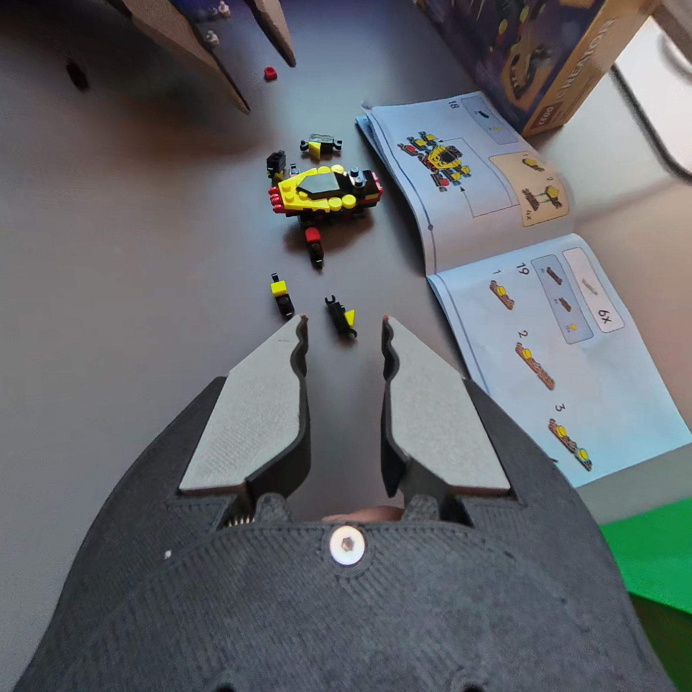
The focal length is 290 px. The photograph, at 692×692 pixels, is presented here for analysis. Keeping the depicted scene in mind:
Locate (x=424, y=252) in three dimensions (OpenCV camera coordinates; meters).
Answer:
(0.046, -0.055, 0.171)

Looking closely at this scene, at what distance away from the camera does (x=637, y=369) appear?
0.539 ft

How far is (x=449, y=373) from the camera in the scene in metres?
0.10

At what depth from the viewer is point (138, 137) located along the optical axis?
197mm

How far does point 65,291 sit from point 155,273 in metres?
0.05

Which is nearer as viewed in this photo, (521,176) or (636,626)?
(636,626)

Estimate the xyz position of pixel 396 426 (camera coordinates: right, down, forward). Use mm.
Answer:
(13, 21, 77)

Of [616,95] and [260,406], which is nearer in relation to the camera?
[260,406]

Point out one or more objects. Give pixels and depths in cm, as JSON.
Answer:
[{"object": "open instruction booklet", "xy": [524, 263], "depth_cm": 17.6}, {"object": "green box", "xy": [652, 554], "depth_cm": 11.0}, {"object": "purple lego box", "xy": [532, 56], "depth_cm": 17.5}]

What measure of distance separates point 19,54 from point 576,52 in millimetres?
370

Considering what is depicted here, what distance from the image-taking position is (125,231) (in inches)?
7.04

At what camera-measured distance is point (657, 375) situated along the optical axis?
164 mm

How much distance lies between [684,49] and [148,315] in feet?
1.08

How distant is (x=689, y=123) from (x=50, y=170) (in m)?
0.44

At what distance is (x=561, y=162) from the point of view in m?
0.20

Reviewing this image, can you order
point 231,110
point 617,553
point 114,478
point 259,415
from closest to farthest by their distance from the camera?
1. point 259,415
2. point 617,553
3. point 114,478
4. point 231,110

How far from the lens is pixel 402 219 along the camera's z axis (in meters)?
0.19

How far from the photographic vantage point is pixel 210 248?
17.8cm
